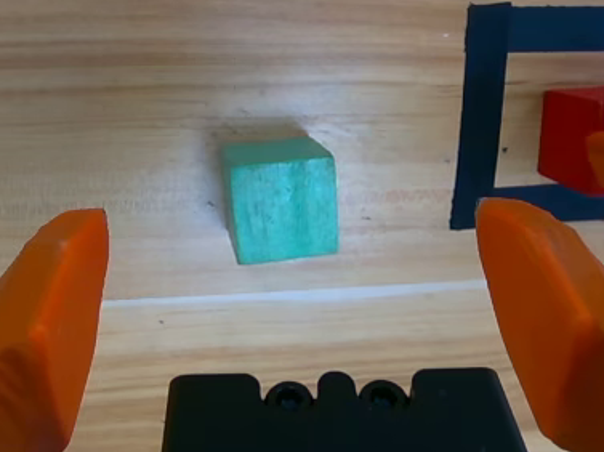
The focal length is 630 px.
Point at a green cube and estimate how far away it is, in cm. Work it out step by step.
Pixel: (281, 199)
Endpoints: (227, 205), (337, 192)
Size in the image = √((337 - 227)² + (205 - 192)²) = 111 px
True size ≈ 4.3 cm
Distance = focal length · true size / size in the image = 630 · 4.3 / 111 = 24.4 cm
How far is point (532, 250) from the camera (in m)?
0.112
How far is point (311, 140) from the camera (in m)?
0.274
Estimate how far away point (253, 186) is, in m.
0.240
